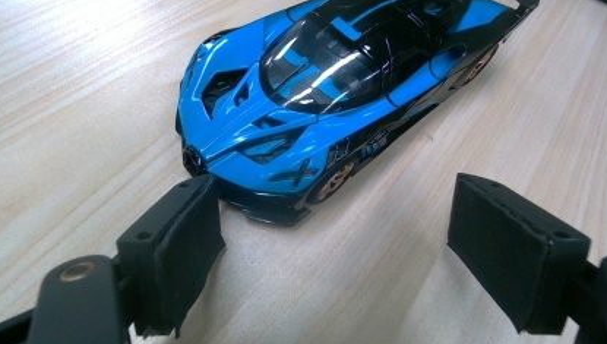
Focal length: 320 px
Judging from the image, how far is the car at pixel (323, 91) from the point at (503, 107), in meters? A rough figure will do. I get 0.09 m.
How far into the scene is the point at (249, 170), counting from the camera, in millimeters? The depth is 95 mm.
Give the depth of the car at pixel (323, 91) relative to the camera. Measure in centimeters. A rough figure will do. Somewhere near 10 cm.
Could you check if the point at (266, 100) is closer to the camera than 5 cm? No
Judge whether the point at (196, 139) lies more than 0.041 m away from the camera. Yes
